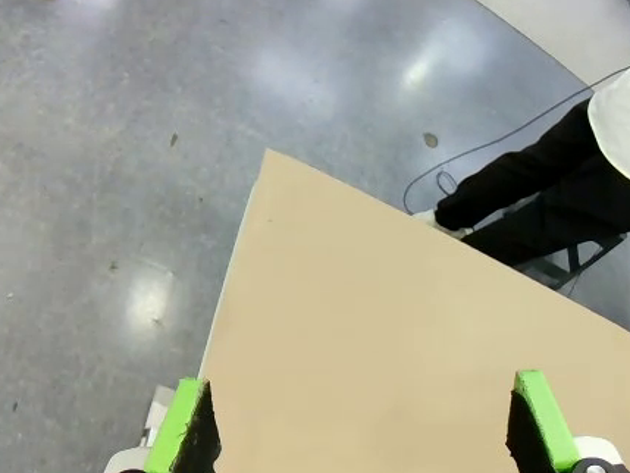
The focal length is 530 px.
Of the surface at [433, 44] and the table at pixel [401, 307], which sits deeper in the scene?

Farther: the surface at [433, 44]

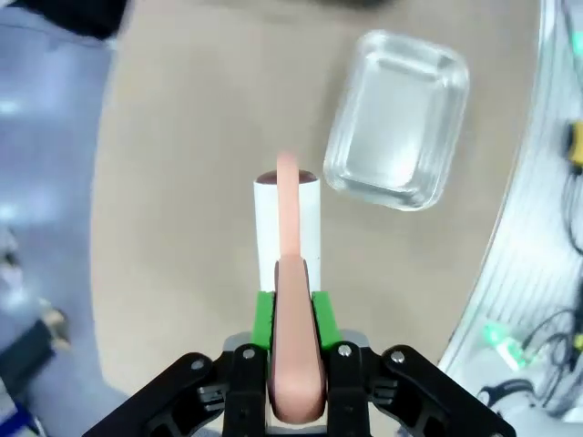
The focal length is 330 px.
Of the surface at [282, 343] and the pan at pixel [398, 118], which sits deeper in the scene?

Farther: the pan at pixel [398, 118]

